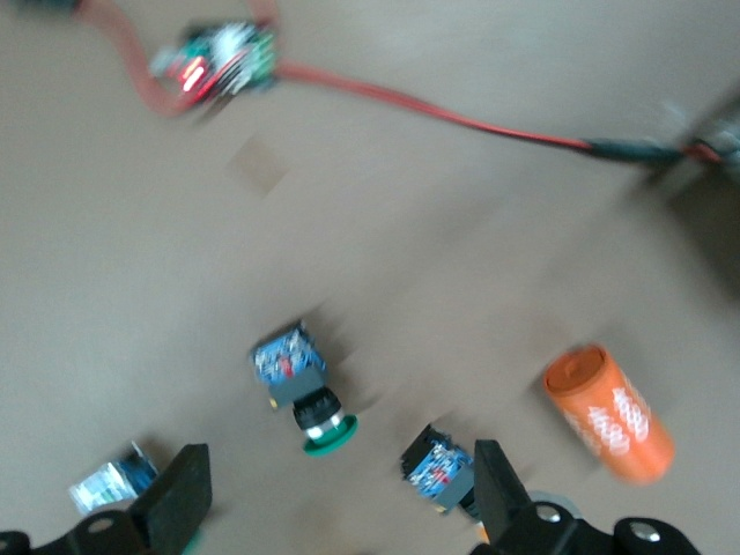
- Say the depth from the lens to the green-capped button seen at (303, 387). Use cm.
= 26.6
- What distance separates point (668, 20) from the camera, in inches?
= 10.4
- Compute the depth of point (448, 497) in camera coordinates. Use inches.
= 11.3
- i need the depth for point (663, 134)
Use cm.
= 27.7
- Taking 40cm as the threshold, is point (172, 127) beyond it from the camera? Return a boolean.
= False
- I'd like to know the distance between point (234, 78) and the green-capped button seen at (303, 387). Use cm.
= 18.3
